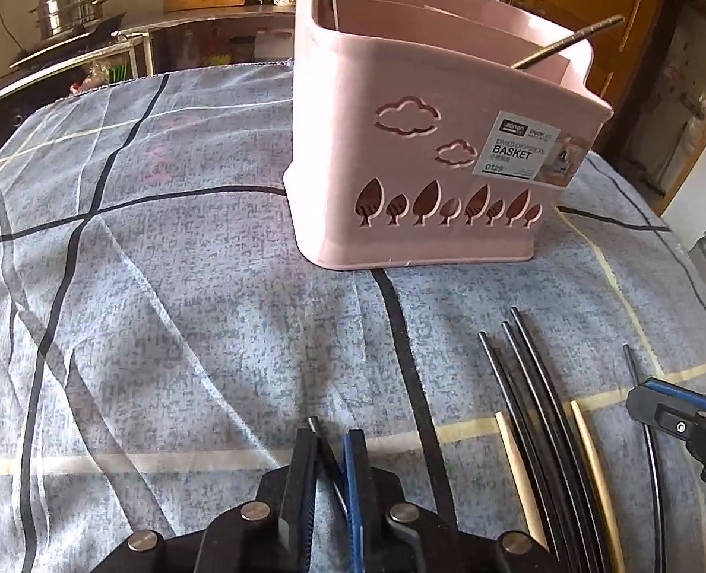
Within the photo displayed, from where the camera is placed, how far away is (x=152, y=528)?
0.289ft

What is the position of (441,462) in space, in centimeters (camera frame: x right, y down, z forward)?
(3.4, 6.4, 12.0)

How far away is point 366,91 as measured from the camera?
0.12 m

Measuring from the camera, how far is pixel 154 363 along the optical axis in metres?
0.13

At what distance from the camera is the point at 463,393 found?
141 mm

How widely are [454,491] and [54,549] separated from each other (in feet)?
0.50

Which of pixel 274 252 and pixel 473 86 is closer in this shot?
pixel 473 86

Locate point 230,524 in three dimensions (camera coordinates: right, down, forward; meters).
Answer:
(-0.025, 0.049, 0.061)

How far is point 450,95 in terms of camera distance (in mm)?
122

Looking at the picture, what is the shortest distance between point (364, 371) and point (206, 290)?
0.257 ft

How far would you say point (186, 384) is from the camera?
0.409ft

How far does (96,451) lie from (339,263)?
136 millimetres

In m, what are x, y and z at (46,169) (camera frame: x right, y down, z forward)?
(-0.254, -0.115, 0.218)

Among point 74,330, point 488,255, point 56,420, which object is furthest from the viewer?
point 488,255

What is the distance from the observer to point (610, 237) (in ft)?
0.83

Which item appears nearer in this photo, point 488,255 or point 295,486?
point 295,486

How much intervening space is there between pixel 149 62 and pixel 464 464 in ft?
4.02

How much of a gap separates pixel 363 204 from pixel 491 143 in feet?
0.21

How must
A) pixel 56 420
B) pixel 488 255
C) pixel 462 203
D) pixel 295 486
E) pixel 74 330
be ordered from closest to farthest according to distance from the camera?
pixel 295 486 → pixel 56 420 → pixel 74 330 → pixel 462 203 → pixel 488 255

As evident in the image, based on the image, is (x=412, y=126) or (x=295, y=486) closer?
(x=295, y=486)

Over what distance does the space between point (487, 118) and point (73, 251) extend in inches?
8.51

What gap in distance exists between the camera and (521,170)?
6.25 inches

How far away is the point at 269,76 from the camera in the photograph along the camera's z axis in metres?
0.36
